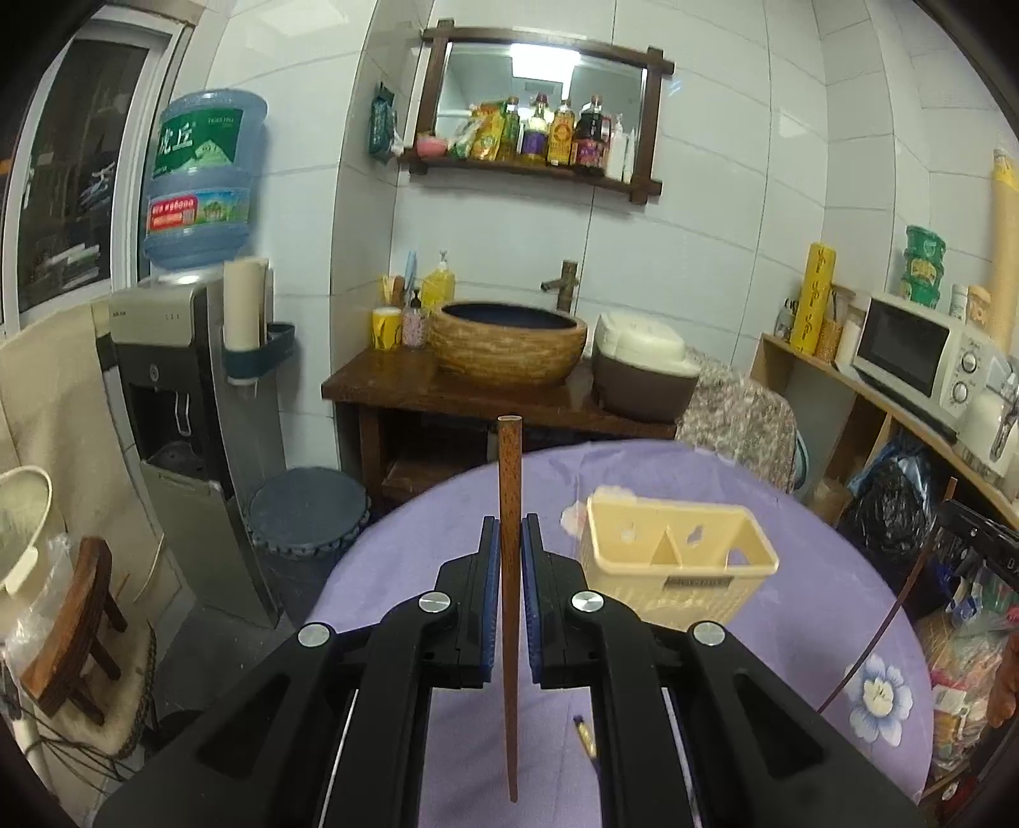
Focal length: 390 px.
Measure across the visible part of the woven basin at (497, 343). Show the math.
Actual size: about 35.0 cm
Edges: (428, 341), (583, 347)
Size in the image = sqrt((583 - 428)^2 + (347 - 341)^2) = 155 px
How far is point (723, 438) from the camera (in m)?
0.79
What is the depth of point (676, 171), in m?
0.94
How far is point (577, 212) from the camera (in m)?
1.02
